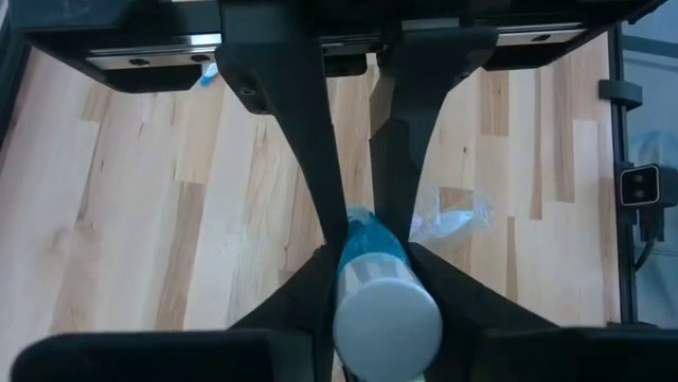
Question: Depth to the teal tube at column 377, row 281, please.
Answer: 68 mm

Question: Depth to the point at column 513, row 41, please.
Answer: 120 mm

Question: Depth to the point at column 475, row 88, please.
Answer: 434 mm

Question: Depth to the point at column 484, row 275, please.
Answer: 395 mm

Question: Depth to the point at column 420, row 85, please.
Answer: 101 mm

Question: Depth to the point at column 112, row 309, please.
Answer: 355 mm

